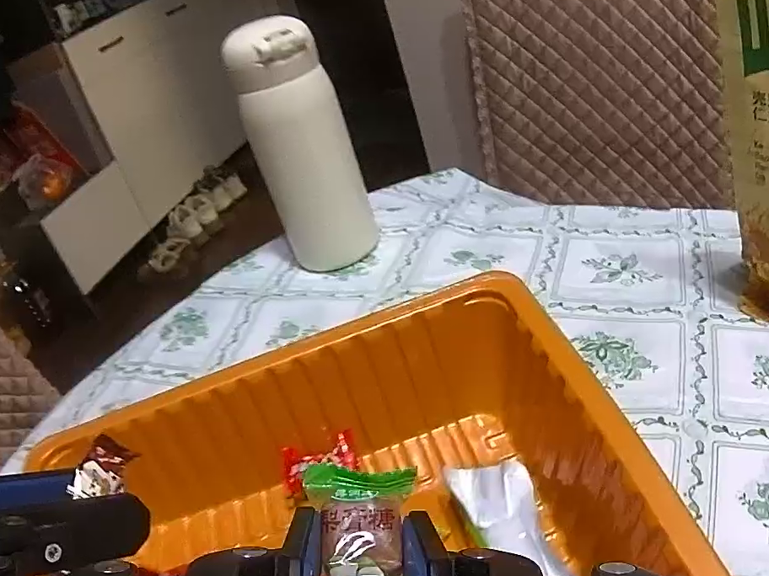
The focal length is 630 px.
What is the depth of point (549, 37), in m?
0.841
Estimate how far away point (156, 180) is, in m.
2.206
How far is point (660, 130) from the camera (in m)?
0.854
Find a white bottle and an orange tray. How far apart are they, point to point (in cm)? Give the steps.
White bottle: at (289, 105), depth ≈ 38.0 cm
Orange tray: at (458, 375), depth ≈ 31.2 cm
Difference in the image plane ≈ 19.8 cm
Depth difference = 38.0 - 31.2 = 6.8 cm
Straight-line distance = √(difference in the image plane² + depth difference²) = √(19.8² + 6.8²) = 20.9 cm
